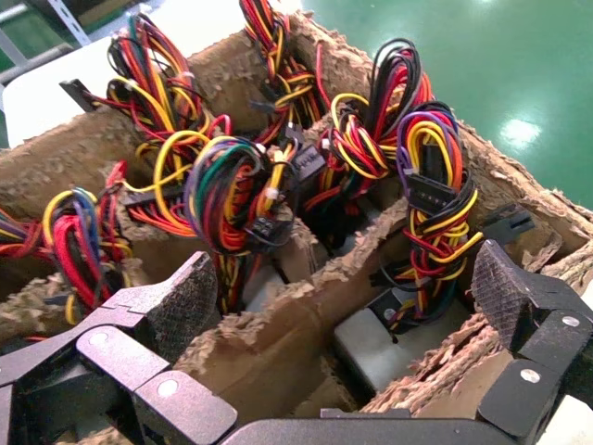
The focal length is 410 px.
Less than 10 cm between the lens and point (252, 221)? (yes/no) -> no
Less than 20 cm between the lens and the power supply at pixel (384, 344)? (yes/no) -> no
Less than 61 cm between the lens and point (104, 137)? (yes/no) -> yes
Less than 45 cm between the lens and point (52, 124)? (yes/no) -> no
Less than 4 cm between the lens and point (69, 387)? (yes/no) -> no
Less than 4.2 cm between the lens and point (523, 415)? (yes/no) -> no
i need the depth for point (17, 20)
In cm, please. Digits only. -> 250.0
